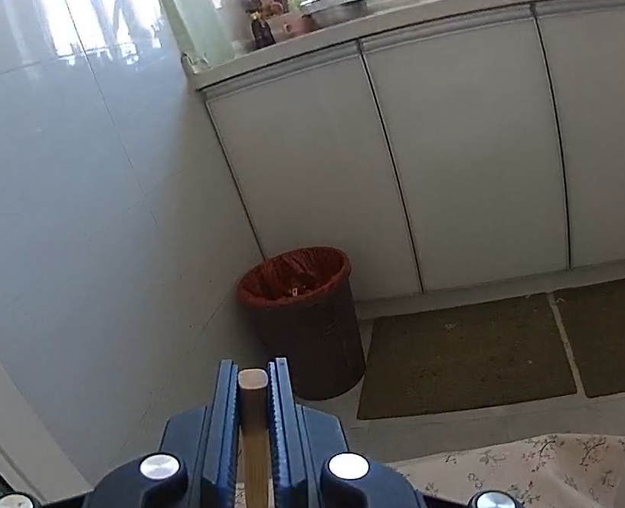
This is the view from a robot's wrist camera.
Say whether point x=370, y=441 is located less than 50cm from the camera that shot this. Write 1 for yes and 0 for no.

0

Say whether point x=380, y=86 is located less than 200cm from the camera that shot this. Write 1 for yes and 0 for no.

1

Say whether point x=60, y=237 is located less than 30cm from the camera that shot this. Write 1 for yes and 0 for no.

0

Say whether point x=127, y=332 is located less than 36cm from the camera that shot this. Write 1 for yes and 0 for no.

0

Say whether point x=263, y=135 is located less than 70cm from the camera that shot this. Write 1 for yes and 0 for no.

0

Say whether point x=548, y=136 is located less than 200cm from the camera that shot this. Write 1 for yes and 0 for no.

1

